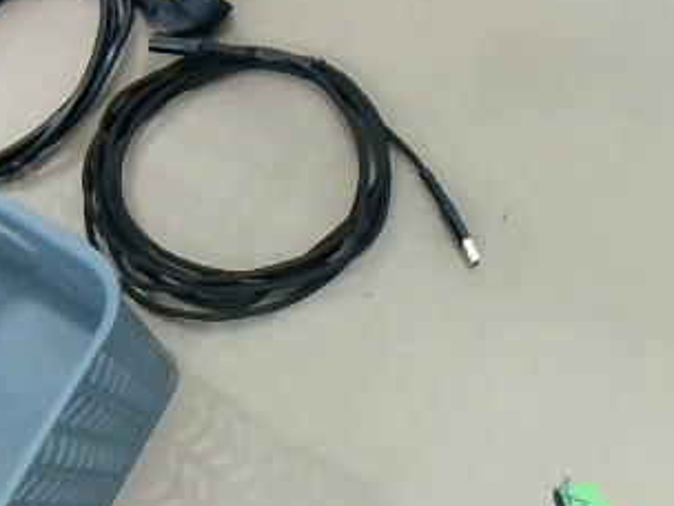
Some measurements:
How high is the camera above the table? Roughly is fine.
About 39cm.

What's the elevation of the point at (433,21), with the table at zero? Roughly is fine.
About 0cm.

